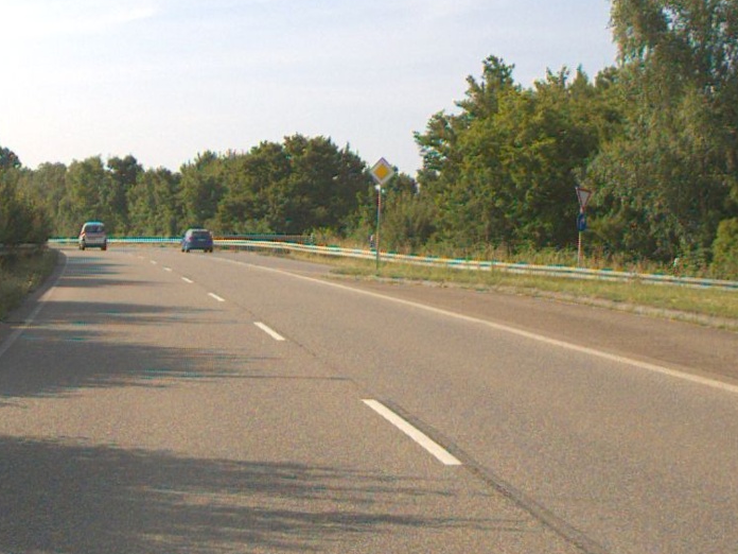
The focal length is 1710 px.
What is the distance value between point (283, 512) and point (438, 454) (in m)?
2.44

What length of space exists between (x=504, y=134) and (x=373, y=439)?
177ft

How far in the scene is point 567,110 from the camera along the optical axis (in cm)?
6771

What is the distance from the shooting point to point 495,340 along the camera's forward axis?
2285 centimetres

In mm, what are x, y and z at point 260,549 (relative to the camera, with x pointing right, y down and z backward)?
(-514, 1226, -8139)

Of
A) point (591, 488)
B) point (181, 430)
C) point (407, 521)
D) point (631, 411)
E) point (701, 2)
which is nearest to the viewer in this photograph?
point (407, 521)

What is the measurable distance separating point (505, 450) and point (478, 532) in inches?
124

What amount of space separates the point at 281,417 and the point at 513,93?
53714mm

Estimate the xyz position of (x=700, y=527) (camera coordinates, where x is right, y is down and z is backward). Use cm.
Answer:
(168, 122, -904)

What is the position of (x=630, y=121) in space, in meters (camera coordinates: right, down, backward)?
(9.00, -5.17, -60.77)

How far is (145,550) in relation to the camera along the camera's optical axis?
26.7ft

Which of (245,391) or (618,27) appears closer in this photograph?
(245,391)

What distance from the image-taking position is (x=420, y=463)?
438 inches

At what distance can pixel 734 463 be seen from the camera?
11241mm

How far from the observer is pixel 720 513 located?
938 centimetres

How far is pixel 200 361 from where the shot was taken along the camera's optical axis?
18539 millimetres

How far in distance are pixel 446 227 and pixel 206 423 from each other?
6281 centimetres

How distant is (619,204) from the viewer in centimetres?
6123

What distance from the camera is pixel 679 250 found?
56.8 metres

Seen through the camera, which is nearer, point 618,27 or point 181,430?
point 181,430

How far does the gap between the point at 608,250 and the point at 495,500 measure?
5421 centimetres

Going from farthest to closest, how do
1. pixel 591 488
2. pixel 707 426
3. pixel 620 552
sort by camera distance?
pixel 707 426, pixel 591 488, pixel 620 552
